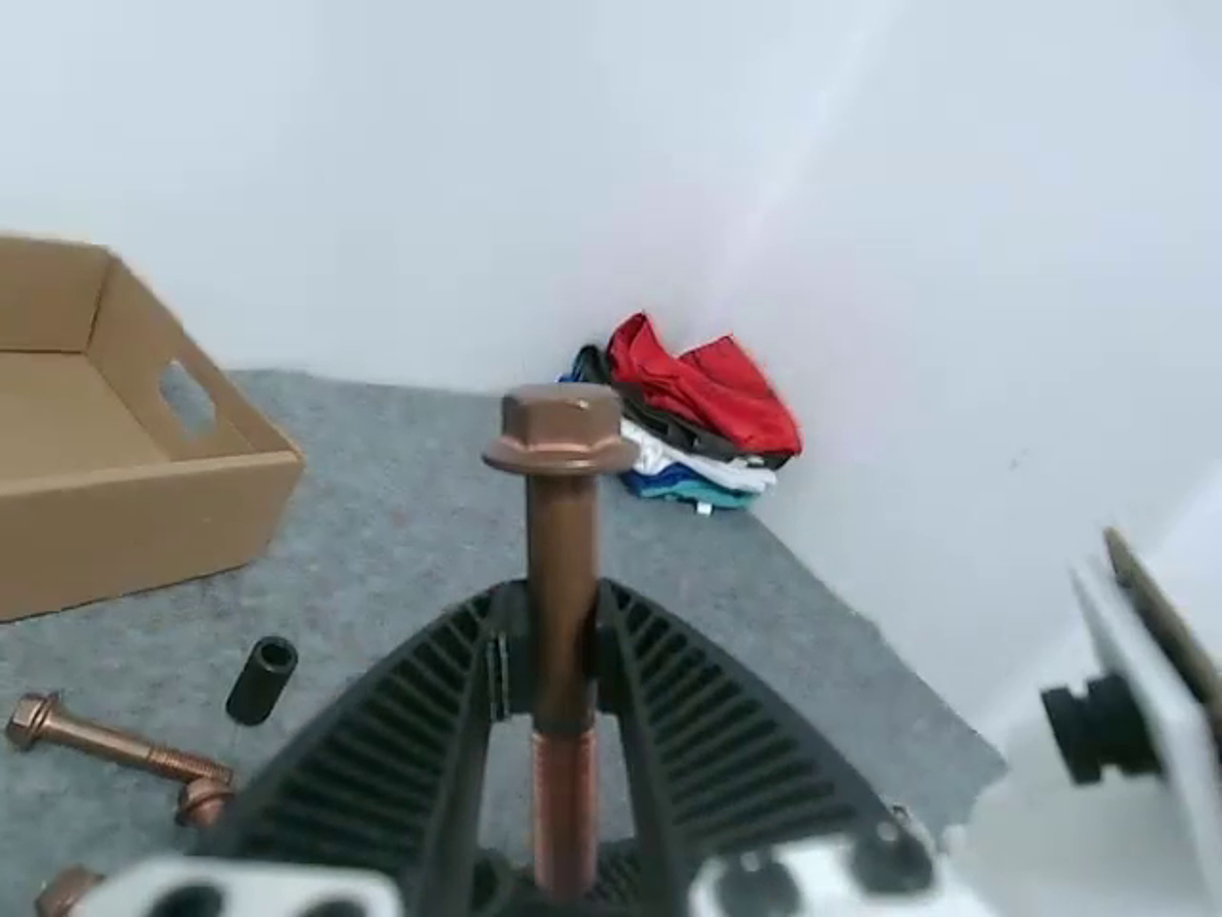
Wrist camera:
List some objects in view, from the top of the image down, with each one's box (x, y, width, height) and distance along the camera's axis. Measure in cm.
- brown cardboard box: [0, 237, 302, 384]; 43.8 cm
- red cloth: [607, 313, 195, 142]; 79.7 cm
- black cloth: [571, 344, 219, 126]; 71.8 cm
- white cloth: [621, 418, 156, 75]; 69.8 cm
- blue cloth: [621, 462, 135, 46]; 72.9 cm
- black cylinder: [225, 636, 73, 90]; 34.1 cm

